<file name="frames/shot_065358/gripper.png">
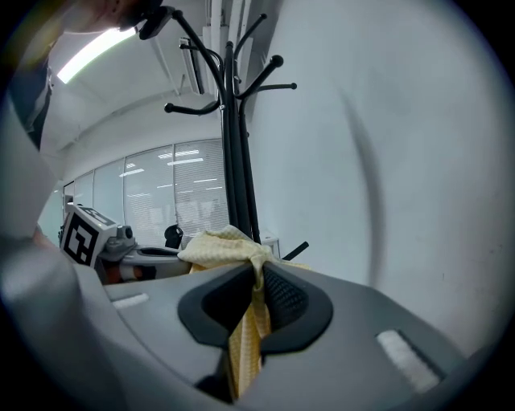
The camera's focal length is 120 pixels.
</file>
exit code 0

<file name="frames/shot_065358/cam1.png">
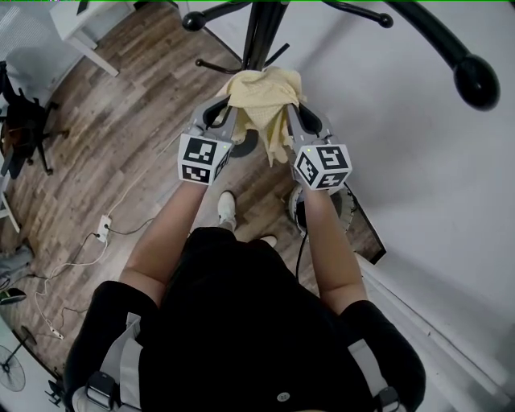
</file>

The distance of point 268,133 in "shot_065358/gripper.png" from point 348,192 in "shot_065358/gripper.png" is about 3.7 ft.
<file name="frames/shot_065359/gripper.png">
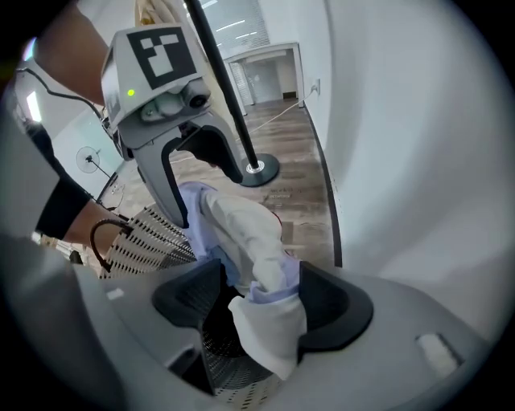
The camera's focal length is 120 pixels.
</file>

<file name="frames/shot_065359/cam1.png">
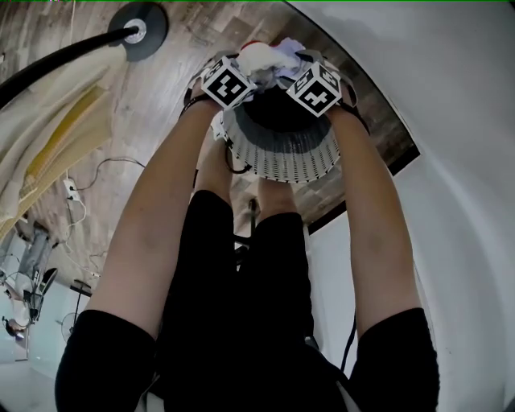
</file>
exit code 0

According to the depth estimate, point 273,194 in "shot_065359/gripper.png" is 2.0 ft from the camera.
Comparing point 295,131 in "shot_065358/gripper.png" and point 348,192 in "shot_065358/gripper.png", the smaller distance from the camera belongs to point 348,192 in "shot_065358/gripper.png".
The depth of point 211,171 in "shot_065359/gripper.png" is 2.8 ft.
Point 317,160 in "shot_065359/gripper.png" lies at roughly 2.2 ft from the camera.
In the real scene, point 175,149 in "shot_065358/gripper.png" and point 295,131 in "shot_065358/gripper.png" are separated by 6.9 ft, point to point.
